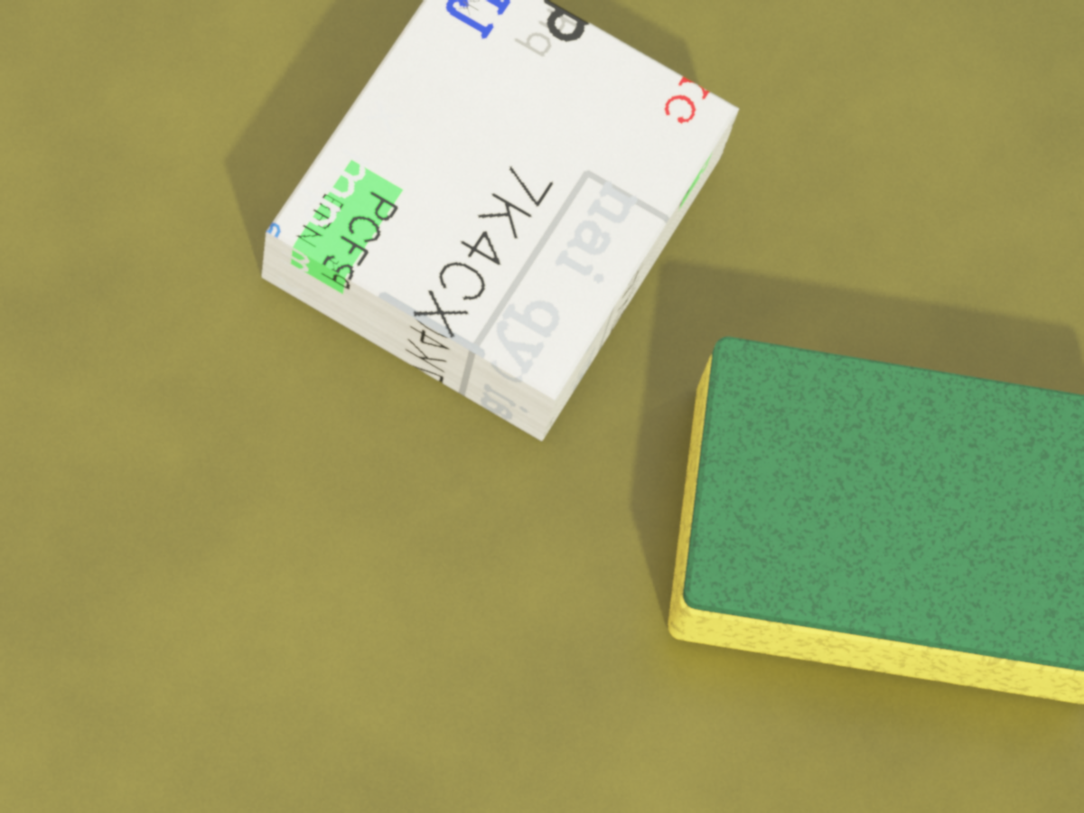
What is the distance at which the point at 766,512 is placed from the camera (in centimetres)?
78.2

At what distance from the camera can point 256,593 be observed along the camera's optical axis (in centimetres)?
79.2

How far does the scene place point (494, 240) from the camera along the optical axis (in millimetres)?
799

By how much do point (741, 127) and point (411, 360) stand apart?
0.327ft

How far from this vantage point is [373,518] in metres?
0.802

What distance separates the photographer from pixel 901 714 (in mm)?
799

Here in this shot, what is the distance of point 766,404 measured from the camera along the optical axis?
79.1 centimetres

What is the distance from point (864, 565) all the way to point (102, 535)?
6.57 inches

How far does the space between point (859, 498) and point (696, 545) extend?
3.8 centimetres

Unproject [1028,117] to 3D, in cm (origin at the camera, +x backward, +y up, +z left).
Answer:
(-85.6, 6.8, -11.5)

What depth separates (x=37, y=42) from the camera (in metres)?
0.834

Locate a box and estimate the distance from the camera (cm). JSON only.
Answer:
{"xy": [498, 199], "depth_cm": 80.3}

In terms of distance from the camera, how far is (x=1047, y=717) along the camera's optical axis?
802 mm

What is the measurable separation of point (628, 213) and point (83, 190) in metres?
0.125

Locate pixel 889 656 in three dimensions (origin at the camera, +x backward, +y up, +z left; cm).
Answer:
(-78.9, -5.5, -7.6)
